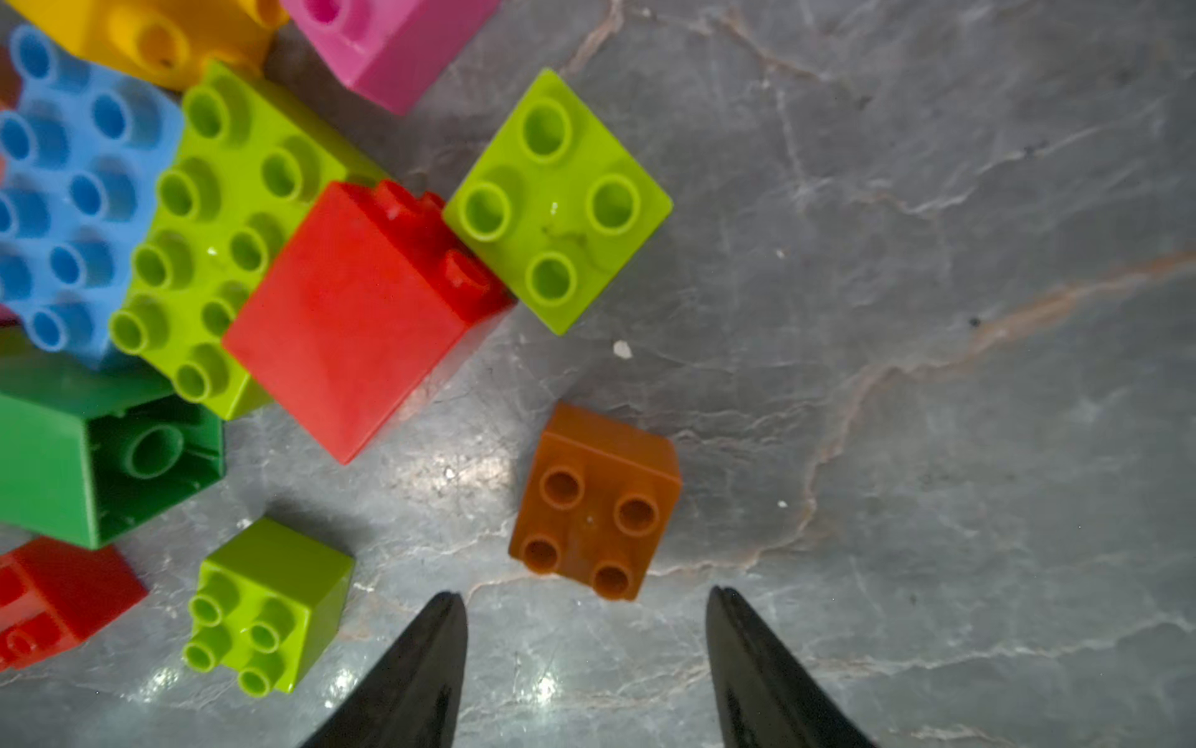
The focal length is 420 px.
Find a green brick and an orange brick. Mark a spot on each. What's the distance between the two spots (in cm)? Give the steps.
Green brick: pixel (558, 206), depth ≈ 7.5 cm
Orange brick: pixel (604, 481), depth ≈ 8.8 cm
Difference in the image plane ≈ 5.0 cm
Depth difference = 8.8 - 7.5 = 1.3 cm
Straight-line distance = sqrt(difference in the image plane^2 + depth difference^2) = sqrt(5.0^2 + 1.3^2) = 5.2 cm
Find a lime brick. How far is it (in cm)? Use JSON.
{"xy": [268, 603], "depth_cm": 11.2}
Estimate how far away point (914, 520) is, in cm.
10.4
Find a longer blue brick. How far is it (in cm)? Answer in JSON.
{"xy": [93, 128], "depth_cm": 8.2}
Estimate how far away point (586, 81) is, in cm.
8.8
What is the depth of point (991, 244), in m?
0.087
